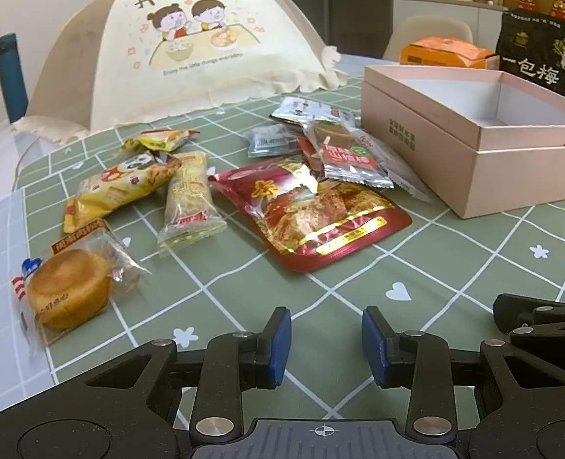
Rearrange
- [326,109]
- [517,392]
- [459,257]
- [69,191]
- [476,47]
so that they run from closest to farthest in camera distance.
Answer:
[517,392], [459,257], [69,191], [326,109], [476,47]

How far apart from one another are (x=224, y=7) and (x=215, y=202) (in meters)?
0.41

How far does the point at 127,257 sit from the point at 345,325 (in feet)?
0.47

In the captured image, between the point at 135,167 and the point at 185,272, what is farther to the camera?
the point at 135,167

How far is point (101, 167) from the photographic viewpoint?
35.5 centimetres

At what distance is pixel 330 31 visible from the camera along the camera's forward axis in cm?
174.7

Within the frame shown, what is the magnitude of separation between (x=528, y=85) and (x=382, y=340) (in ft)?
1.31

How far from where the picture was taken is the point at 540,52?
435mm

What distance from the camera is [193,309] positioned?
0.609 ft

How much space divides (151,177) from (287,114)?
137mm

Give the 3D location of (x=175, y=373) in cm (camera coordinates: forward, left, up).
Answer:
(8.9, 2.9, -3.7)

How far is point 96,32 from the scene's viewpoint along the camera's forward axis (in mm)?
475

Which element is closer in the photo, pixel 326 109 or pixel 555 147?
pixel 555 147

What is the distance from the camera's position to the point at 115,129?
45.2cm

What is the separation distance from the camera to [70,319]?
0.17 meters

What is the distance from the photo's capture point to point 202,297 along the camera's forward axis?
192 mm

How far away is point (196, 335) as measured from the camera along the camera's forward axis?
0.17 m

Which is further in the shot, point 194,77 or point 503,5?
point 503,5

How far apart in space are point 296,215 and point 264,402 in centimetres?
12.1

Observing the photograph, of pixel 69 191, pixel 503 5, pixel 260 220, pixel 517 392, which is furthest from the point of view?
pixel 503 5

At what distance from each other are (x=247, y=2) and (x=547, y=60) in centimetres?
49.6

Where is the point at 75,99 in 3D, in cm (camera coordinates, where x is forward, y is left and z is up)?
(50.2, 33.9, 20.6)

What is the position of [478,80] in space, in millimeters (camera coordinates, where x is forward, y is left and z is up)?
(385, -240, 189)
